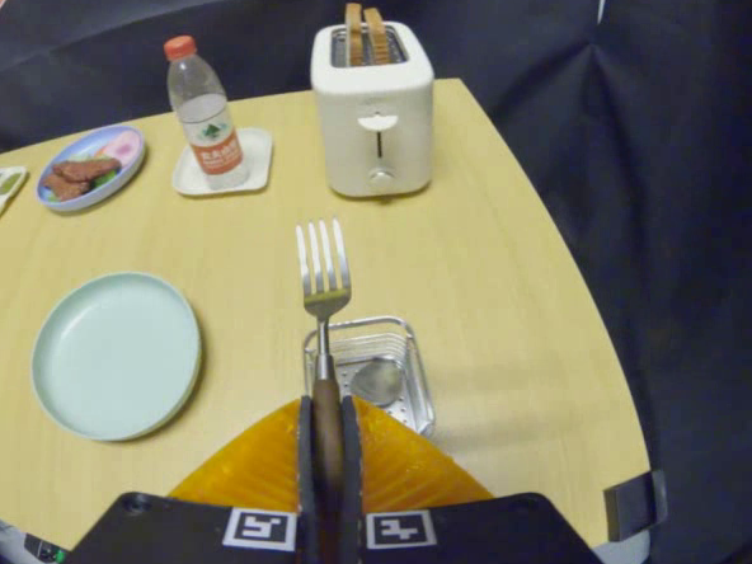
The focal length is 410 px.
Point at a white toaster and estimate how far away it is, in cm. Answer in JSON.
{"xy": [372, 98], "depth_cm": 36.8}
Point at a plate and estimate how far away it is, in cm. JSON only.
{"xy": [118, 335], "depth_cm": 37.4}
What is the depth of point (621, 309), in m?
0.76
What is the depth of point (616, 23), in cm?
56.3
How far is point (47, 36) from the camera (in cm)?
62.3
